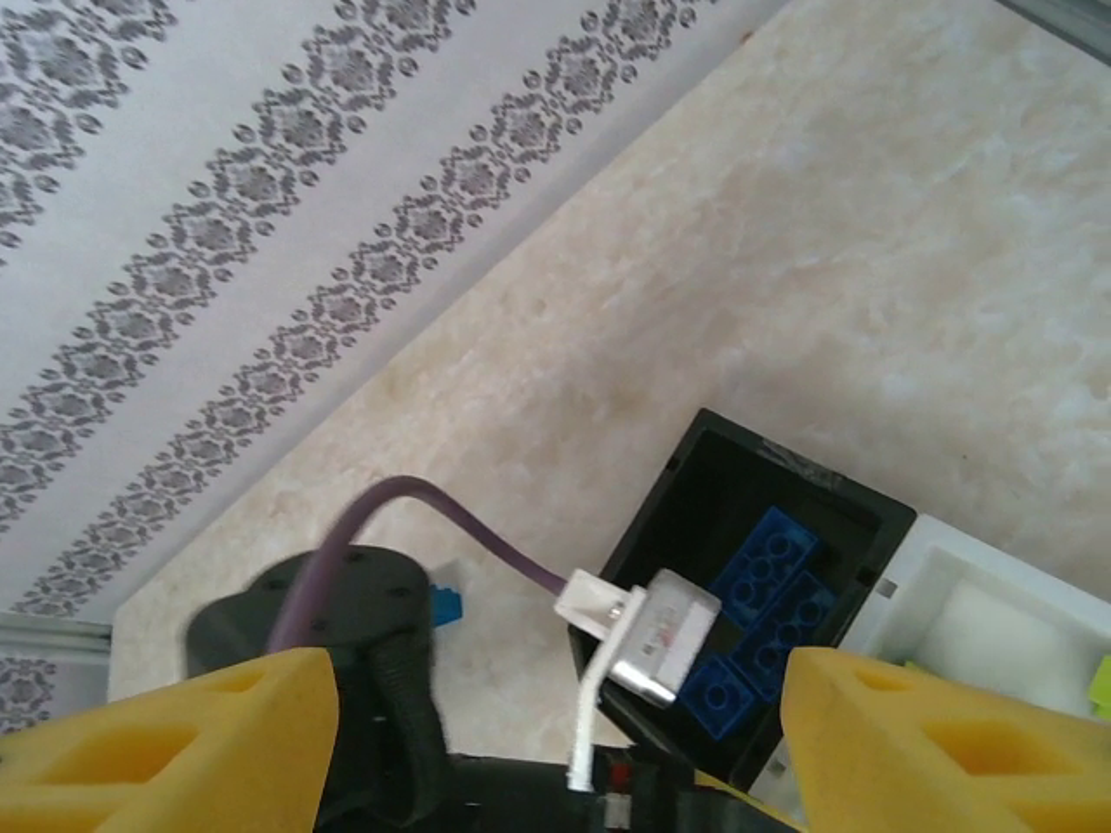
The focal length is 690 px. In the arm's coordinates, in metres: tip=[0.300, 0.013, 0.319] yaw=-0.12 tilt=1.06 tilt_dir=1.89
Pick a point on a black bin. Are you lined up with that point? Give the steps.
Black bin: pixel (695, 504)
Going straight down, the gripper lands at: (962, 730)
Gap right in the picture ~ -0.101 m
Gap up in the picture ~ 0.121 m
Picture right, in the arm's axes = (cos(yaw), sin(yaw)) = (cos(-0.12), sin(-0.12)) = (0.993, -0.120)
Picture up, in the arm's axes = (-sin(yaw), cos(yaw)) = (0.120, 0.993)
Move = gap right * picture right + gap up * picture up = -0.101 * (0.993, -0.120) + 0.121 * (0.120, 0.993) = (-0.086, 0.132) m
Target = tip + move = (0.300, 0.013) + (-0.086, 0.132) = (0.214, 0.145) m
Length of the move = sqrt((-0.086)**2 + 0.132**2) = 0.158 m
Lined up (within 0.02 m)? 0.158 >= 0.02, so no
